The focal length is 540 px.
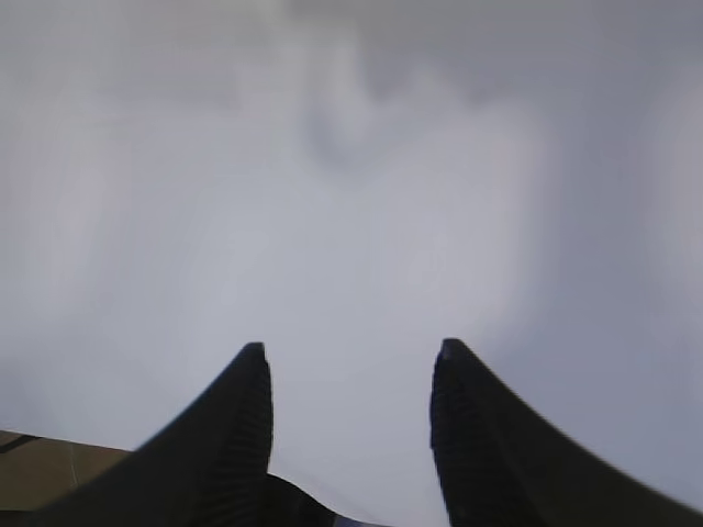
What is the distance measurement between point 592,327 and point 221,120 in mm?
207

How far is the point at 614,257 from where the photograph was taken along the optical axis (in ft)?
0.814

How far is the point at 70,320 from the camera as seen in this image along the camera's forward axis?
32.7 centimetres

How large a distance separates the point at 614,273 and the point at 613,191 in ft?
0.128

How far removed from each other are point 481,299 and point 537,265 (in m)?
0.032

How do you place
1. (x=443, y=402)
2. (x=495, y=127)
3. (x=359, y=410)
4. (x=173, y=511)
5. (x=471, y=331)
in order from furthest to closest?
(x=359, y=410), (x=471, y=331), (x=495, y=127), (x=443, y=402), (x=173, y=511)

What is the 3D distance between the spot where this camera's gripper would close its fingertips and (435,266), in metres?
0.153

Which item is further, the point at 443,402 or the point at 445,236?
the point at 445,236

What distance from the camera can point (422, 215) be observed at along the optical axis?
26.1 centimetres

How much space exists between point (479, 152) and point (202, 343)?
0.615ft

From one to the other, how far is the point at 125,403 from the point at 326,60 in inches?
9.54

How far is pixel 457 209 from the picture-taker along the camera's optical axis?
25.6 centimetres

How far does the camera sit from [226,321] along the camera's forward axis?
30.4 centimetres

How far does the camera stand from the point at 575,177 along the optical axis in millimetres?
241

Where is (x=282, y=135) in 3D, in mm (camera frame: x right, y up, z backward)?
(-35, 53, -263)

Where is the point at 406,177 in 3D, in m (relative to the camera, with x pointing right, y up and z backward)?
(0.025, 0.031, -0.257)

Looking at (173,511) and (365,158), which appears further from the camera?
(365,158)

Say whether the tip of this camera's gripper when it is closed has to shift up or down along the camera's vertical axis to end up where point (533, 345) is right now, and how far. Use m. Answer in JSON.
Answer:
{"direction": "down", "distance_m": 0.025}

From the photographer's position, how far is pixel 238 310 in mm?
300

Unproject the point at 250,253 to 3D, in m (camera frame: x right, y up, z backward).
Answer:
(-0.055, -0.005, -0.287)

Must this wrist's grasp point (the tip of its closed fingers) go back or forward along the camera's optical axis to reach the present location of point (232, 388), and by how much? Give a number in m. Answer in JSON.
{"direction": "back", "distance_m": 0.027}

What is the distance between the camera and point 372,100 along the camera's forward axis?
249 mm

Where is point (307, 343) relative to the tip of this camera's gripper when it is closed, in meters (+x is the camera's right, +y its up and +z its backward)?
(-0.025, -0.030, -0.176)

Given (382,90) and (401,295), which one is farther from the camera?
(401,295)

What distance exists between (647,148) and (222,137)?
0.195 meters

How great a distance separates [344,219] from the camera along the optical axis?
270 mm

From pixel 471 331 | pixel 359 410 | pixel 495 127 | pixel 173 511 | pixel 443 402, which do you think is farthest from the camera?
pixel 359 410
